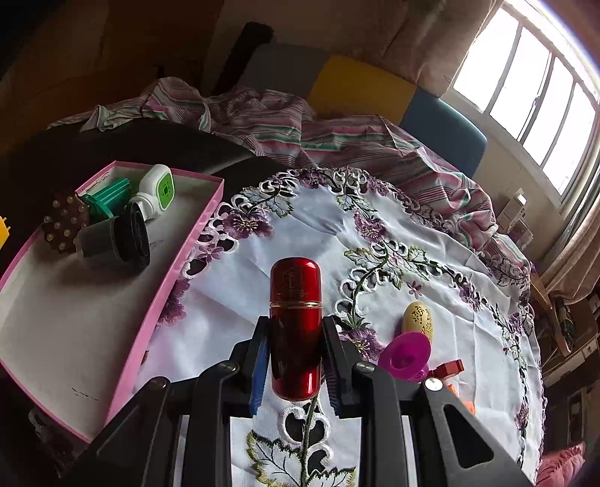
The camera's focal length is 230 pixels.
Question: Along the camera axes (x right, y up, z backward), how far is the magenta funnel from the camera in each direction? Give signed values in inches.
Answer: (4.2, -3.5, -7.5)

